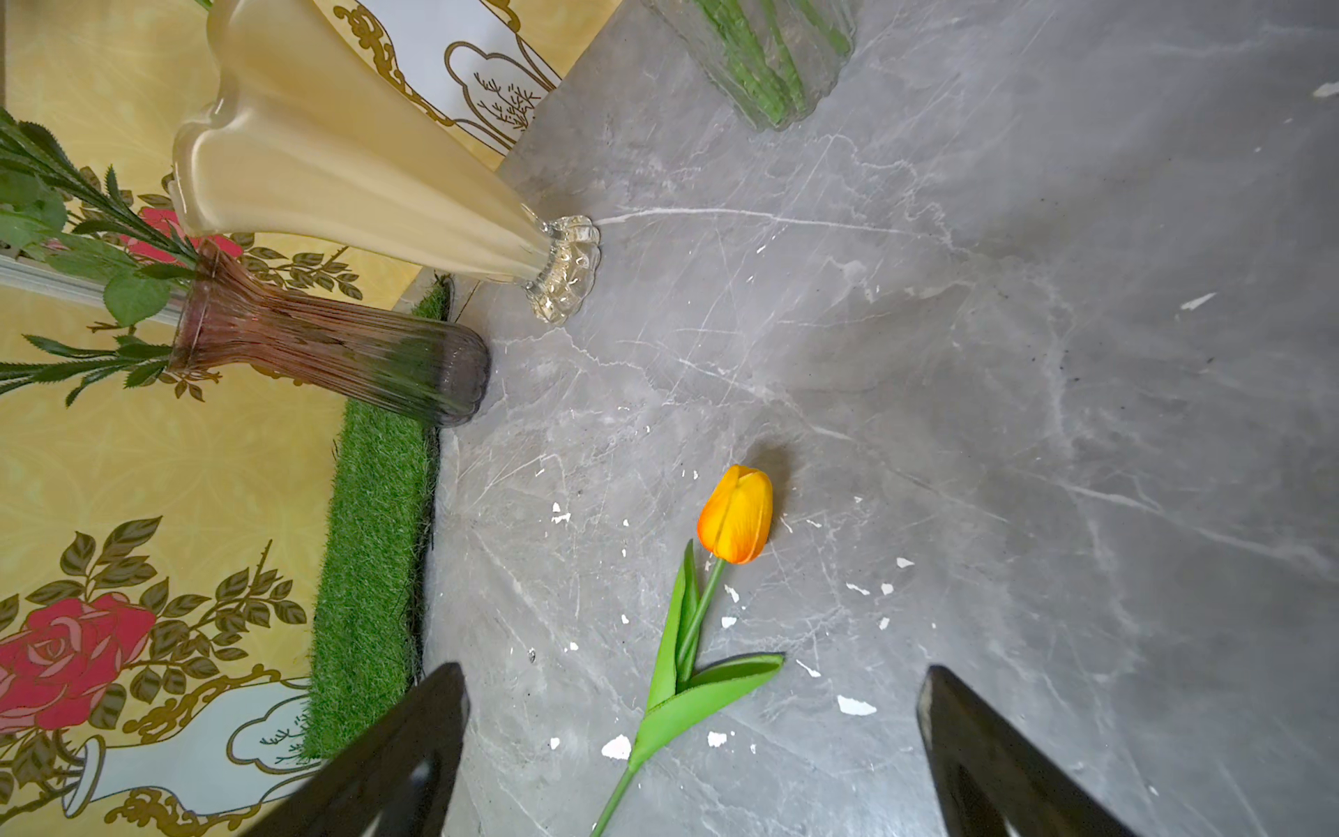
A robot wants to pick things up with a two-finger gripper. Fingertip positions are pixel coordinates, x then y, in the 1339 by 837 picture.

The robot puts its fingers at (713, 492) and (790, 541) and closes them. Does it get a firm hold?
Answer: Yes

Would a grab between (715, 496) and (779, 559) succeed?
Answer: Yes

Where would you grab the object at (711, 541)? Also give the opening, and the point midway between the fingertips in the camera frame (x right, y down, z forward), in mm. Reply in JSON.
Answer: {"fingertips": [[729, 575], [770, 453]], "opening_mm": 63, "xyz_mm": [34, 46, 244]}

